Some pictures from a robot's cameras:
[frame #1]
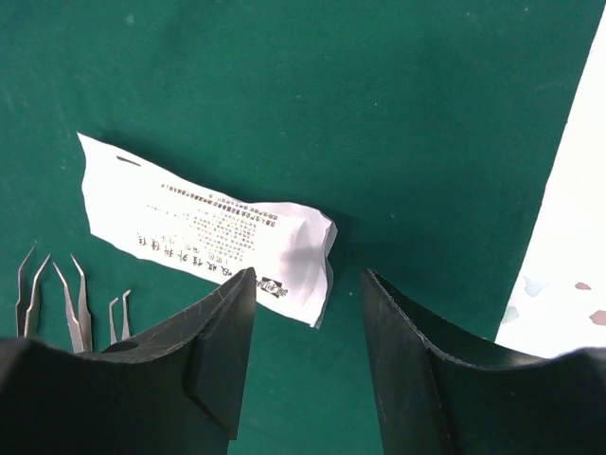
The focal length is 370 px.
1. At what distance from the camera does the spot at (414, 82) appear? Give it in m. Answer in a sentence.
Looking through the camera, the spot at (414, 82) is about 0.13 meters away.
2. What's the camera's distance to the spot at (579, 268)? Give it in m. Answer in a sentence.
Along the camera's viewing axis, the spot at (579, 268) is 0.13 meters out.
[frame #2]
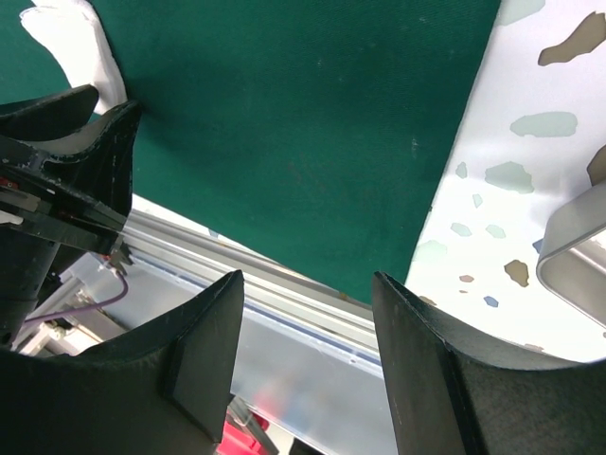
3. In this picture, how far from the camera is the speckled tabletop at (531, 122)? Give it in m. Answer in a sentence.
The distance from the camera to the speckled tabletop at (531, 122) is 0.14 meters.
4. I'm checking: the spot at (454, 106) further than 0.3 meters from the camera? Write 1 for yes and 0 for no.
0
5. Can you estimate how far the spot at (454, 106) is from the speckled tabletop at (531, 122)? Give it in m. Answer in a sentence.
A string stretched from the speckled tabletop at (531, 122) to the spot at (454, 106) would measure 0.03 meters.
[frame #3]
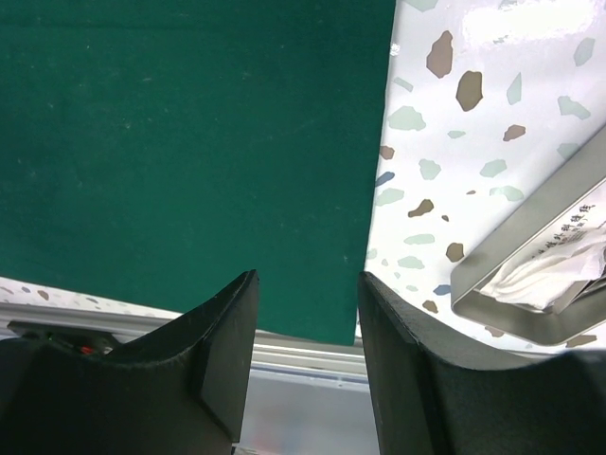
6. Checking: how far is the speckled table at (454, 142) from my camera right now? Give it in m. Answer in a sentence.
From where the picture was taken, the speckled table at (454, 142) is about 0.20 meters away.
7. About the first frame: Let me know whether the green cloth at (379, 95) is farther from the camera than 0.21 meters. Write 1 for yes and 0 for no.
0
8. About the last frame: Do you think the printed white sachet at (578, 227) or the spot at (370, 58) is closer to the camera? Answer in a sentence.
Out of the printed white sachet at (578, 227) and the spot at (370, 58), closest to the camera is the spot at (370, 58).
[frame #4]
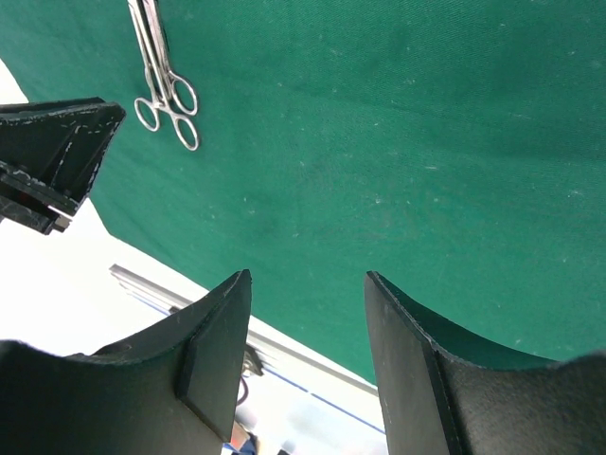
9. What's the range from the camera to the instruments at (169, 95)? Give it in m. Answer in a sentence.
The distance from the camera to the instruments at (169, 95) is 0.27 meters.
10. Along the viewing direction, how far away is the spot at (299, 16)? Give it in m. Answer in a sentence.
In camera coordinates, the spot at (299, 16) has a depth of 0.18 meters.
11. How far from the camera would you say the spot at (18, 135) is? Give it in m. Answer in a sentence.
The z-distance from the camera to the spot at (18, 135) is 0.22 meters.
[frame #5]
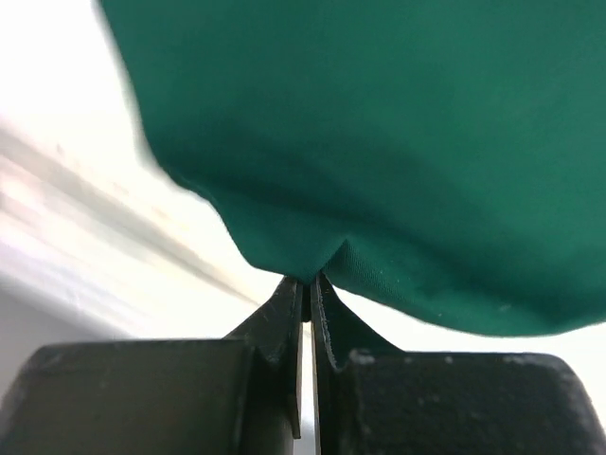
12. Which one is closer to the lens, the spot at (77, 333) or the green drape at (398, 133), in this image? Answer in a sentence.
Comparing how far the spot at (77, 333) and the green drape at (398, 133) are from the camera, the nearer is the green drape at (398, 133).
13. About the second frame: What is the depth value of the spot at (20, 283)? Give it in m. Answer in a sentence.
Looking through the camera, the spot at (20, 283) is about 0.18 meters away.
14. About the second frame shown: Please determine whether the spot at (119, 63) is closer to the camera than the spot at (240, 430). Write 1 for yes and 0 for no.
1
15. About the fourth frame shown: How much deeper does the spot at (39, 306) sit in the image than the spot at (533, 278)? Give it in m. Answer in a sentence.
The distance from the camera to the spot at (39, 306) minus the distance to the spot at (533, 278) comes out to 0.46 meters.
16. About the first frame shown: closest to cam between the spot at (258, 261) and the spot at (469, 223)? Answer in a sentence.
Comparing the spot at (258, 261) and the spot at (469, 223), the smaller distance from the camera belongs to the spot at (469, 223).
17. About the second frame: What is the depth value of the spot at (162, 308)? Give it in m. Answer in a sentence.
The spot at (162, 308) is at a depth of 0.61 meters.
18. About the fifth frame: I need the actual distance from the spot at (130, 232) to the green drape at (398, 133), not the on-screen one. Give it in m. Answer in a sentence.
Measured in 3D, the distance from the spot at (130, 232) to the green drape at (398, 133) is 0.20 meters.
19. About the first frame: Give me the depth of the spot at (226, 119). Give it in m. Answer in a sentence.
The spot at (226, 119) lies at roughly 0.16 meters from the camera.
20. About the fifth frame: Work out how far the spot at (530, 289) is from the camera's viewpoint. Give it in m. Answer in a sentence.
The camera sees the spot at (530, 289) at a depth of 0.30 meters.
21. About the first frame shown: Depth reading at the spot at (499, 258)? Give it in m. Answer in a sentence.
From where the picture was taken, the spot at (499, 258) is about 0.14 meters away.
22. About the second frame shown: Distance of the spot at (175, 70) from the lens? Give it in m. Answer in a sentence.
The camera is separated from the spot at (175, 70) by 0.21 meters.
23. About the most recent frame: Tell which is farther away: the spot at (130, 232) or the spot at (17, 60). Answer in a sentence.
Of the spot at (130, 232) and the spot at (17, 60), the more distant from the viewpoint is the spot at (130, 232).
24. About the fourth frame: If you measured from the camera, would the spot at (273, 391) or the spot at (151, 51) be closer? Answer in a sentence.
Comparing how far the spot at (273, 391) and the spot at (151, 51) are from the camera, the nearer is the spot at (151, 51).
